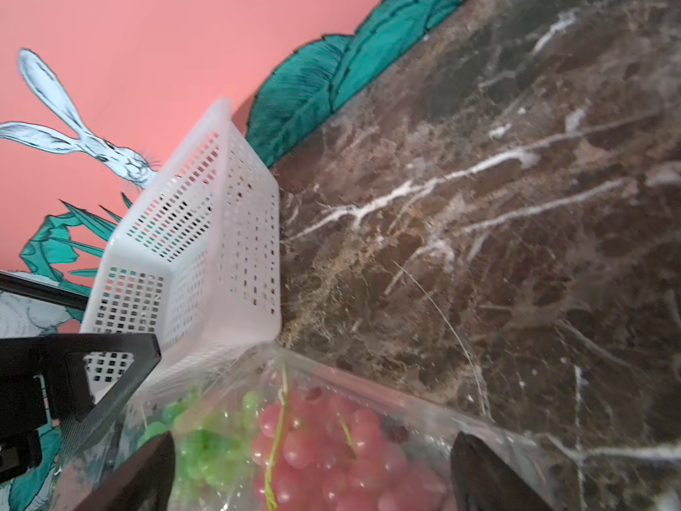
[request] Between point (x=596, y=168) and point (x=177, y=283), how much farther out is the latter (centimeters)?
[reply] 31.4 cm
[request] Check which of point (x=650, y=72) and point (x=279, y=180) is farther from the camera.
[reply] point (x=279, y=180)
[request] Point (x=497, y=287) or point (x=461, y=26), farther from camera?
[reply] point (x=461, y=26)
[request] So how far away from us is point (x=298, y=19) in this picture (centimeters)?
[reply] 34.4 cm
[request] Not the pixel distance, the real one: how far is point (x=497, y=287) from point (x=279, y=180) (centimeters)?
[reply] 28.9 cm
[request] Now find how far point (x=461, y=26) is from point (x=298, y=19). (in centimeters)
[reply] 16.0 cm
